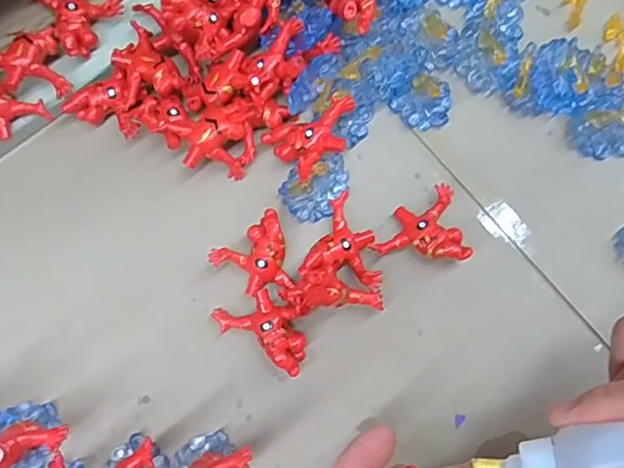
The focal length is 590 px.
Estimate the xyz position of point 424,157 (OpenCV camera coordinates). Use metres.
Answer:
(0.059, -0.040, 0.312)

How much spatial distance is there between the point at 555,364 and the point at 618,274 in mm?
57

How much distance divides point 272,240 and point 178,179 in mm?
65

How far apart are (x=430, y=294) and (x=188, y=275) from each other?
12.2 cm

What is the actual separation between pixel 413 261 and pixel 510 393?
78mm

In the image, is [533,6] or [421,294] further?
[533,6]

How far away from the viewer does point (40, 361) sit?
29.4 centimetres

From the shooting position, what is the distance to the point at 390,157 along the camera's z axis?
1.029ft

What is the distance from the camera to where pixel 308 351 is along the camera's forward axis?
0.291m

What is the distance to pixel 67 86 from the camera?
312 mm

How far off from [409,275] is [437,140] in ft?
0.242

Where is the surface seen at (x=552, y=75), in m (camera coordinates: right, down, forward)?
(0.123, -0.081, 0.304)

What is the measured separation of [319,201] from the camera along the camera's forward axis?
11.98 inches

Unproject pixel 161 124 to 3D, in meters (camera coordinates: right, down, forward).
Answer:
(-0.076, -0.055, 0.297)

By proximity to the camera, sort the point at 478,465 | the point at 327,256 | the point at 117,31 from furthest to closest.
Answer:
1. the point at 117,31
2. the point at 327,256
3. the point at 478,465

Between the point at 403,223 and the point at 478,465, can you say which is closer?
the point at 478,465

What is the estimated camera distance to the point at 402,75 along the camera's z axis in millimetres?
311

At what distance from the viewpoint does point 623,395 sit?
0.190 meters

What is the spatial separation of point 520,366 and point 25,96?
0.946 feet

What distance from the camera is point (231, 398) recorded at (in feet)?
0.949

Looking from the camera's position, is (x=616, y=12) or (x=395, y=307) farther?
(x=616, y=12)

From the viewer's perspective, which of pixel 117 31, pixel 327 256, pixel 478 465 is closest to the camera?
pixel 478 465

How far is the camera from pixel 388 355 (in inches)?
11.38
